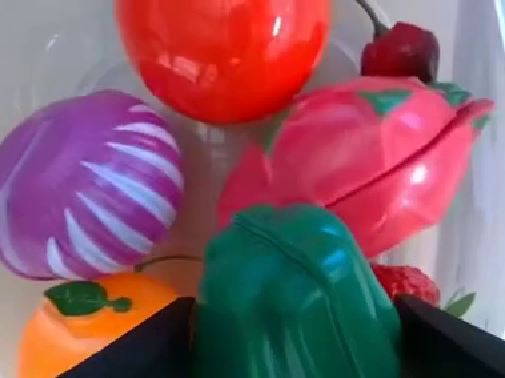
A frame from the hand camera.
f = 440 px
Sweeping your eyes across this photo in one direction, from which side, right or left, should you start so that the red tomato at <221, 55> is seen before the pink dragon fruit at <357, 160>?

left

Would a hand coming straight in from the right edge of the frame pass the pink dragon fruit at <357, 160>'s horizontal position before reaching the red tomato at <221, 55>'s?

yes

